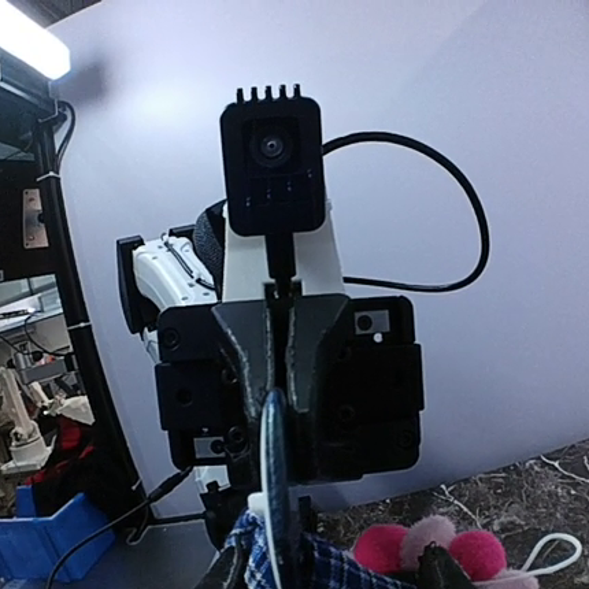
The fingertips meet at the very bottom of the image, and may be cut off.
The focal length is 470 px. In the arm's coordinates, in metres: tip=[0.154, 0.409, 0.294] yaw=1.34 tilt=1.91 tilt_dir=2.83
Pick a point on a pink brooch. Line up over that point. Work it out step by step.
Pink brooch: at (470, 552)
Spot straight below the gripper: (337, 568)
Gap right in the picture ~ 0.031 m
Gap up in the picture ~ 0.015 m
Picture right, in the arm's axes = (cos(yaw), sin(yaw)) = (cos(1.34), sin(1.34)) = (0.229, 0.973)
Picture up, in the arm's axes = (-sin(yaw), cos(yaw)) = (-0.973, 0.229)
Move = gap right * picture right + gap up * picture up = 0.031 * (0.229, 0.973) + 0.015 * (-0.973, 0.229) = (-0.007, 0.034) m
Target = tip + move = (0.154, 0.409) + (-0.007, 0.034) = (0.147, 0.443) m
Length of the move = sqrt((-0.007)**2 + 0.034**2) = 0.035 m
Lined up before the move (within 0.02 m)? 0.035 >= 0.02, so no
